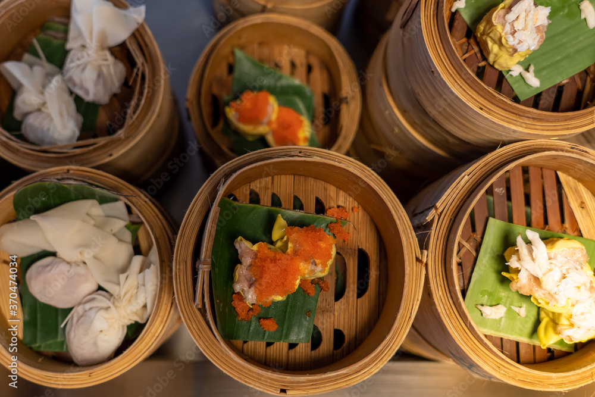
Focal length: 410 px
the bamboo steamer basket @ <291, 60> span across ... 12.6 cm.
the green banana leaf @ <33, 308> len ... 9.7 cm.
est. length of the dim sum dumpling @ <111, 314> ... 7.1 cm.
the yellow shumai dumpling @ <252, 113> span across ... 3.6 cm.
the green banana leaf @ <33, 308> width estimate ... 6.6 cm.
